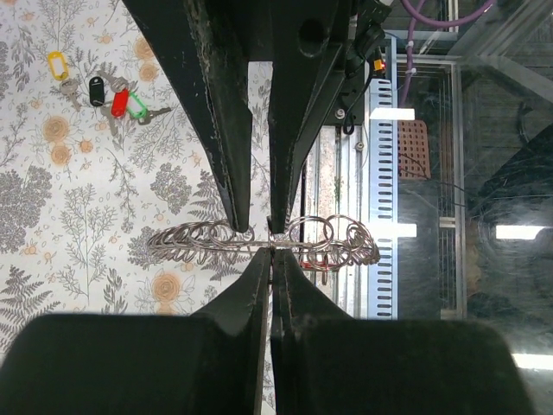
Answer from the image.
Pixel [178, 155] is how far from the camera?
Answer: Pixel [178, 155] is at a depth of 19.1 inches.
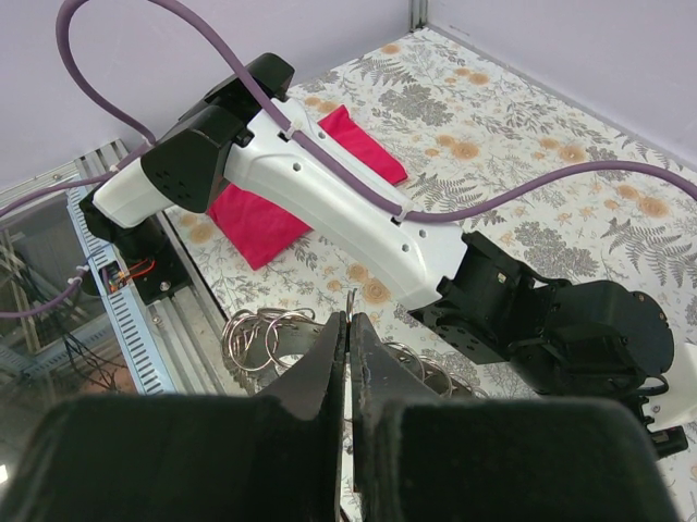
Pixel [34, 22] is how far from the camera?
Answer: Pixel [34, 22] is at a depth of 24.9 inches.
